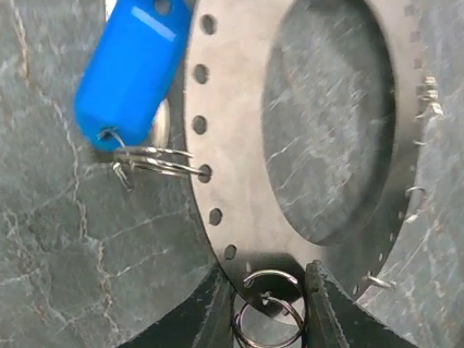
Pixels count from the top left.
**Question:** Determine if the end effector, advanced 10 mm along its pointing direction, would still be short of the blue-headed key. (yes/no)
**Answer:** yes

**Question:** What lateral offset do the fingertips have to make up to be aligned with the blue-headed key?
**Answer:** 34 mm left

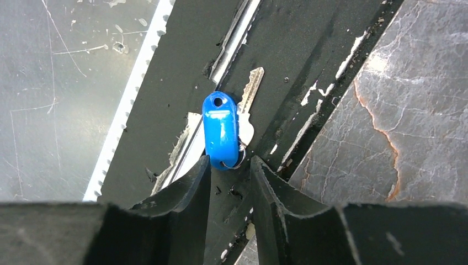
**Question:** What lateral offset do the fingertips have to make up to be aligned with the blue key?
**Answer:** 6 mm left

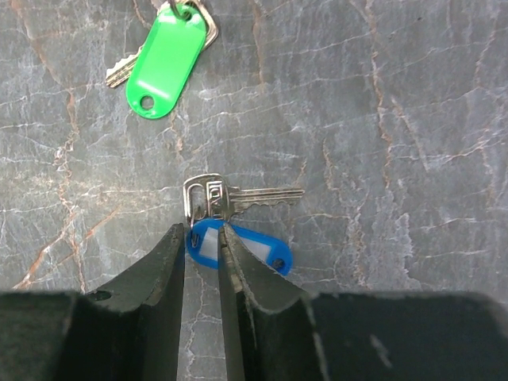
**Question:** What lateral offset do the fingertips have to make up to be aligned with the green key at column 176, row 37?
**Answer:** 9 mm left

